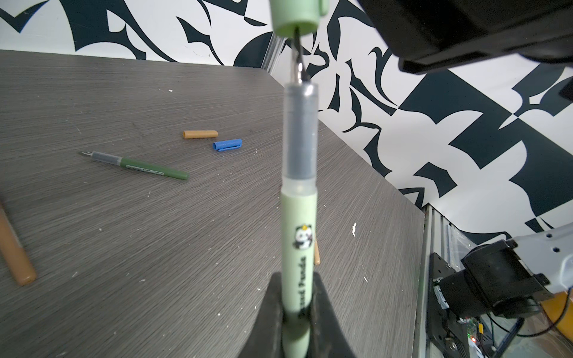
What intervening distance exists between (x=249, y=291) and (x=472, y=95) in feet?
2.106

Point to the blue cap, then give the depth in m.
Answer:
[227, 145], 0.373 m

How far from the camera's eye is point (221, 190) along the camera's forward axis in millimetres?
314

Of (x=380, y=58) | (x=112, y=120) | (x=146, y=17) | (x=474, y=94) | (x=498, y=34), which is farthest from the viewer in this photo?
(x=380, y=58)

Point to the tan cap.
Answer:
(200, 134)

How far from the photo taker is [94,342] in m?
0.163

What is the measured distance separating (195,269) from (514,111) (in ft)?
2.337

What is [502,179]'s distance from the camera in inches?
20.31

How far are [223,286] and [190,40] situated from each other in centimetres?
56.6

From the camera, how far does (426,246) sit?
47.2cm

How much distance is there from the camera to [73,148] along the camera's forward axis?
252 mm

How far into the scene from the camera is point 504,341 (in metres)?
0.365

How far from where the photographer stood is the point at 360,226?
412mm

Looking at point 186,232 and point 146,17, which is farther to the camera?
point 146,17

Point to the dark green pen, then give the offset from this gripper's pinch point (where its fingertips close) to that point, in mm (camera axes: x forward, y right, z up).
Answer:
(139, 166), offset (174, -206, 57)

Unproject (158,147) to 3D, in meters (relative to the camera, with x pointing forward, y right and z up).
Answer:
(0.311, -0.212, 0.034)

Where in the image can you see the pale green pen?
(299,217)

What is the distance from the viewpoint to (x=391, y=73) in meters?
0.578

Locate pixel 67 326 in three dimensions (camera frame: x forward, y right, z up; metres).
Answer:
(0.162, -0.183, -0.118)

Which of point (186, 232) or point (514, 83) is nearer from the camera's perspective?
point (186, 232)

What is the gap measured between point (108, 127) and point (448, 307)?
61.8cm
